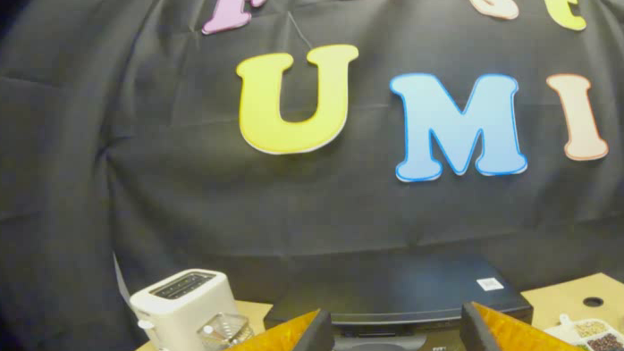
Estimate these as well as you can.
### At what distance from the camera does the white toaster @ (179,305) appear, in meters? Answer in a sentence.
The camera sees the white toaster @ (179,305) at a depth of 0.431 meters.

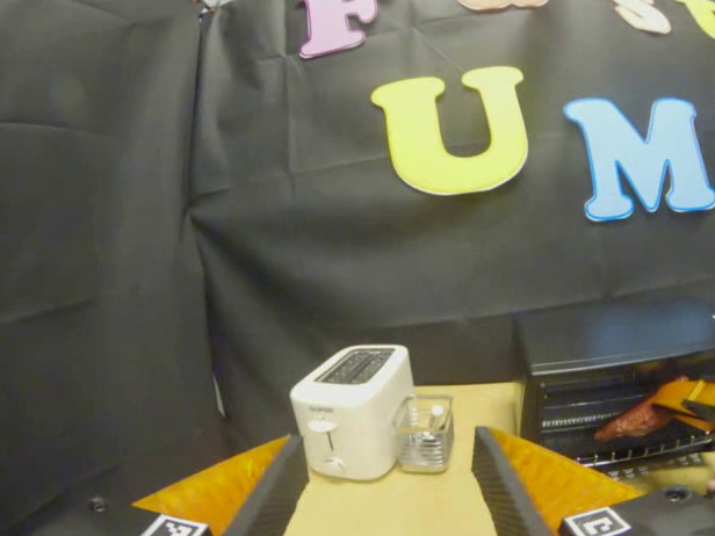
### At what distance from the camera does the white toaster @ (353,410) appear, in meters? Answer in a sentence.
The camera sees the white toaster @ (353,410) at a depth of 0.449 meters.

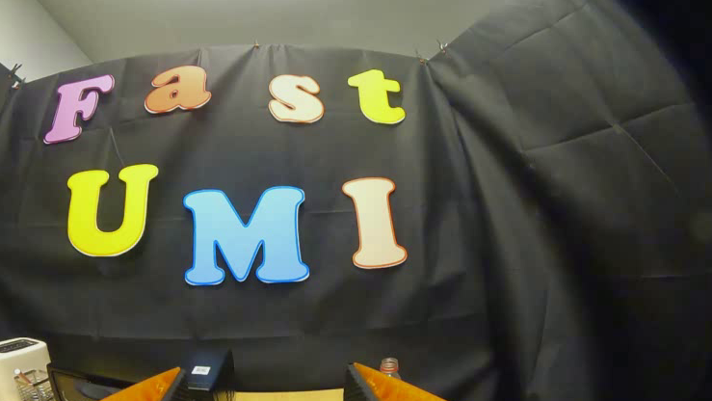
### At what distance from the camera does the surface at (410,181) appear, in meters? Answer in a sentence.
The camera sees the surface at (410,181) at a depth of 0.999 meters.

